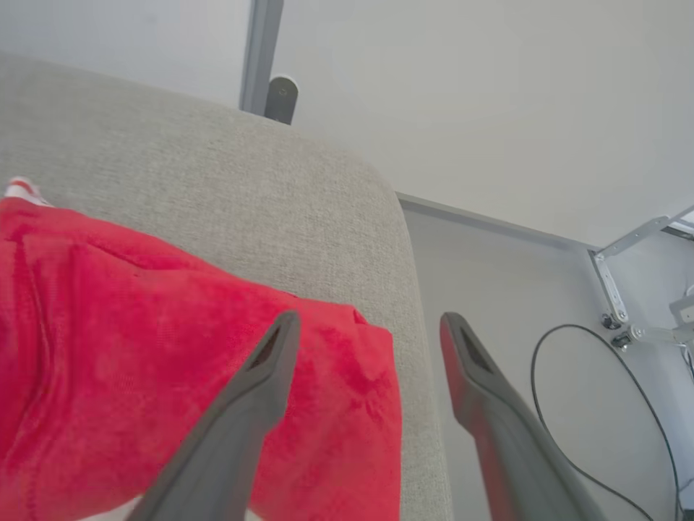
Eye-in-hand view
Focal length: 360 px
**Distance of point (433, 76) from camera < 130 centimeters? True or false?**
true

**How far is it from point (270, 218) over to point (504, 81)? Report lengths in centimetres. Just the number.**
47.7

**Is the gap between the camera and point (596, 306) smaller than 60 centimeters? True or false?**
false

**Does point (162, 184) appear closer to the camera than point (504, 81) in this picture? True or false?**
true

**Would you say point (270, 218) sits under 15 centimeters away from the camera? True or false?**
false

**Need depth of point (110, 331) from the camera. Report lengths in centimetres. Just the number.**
17.0

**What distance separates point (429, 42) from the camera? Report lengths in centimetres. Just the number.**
50.7

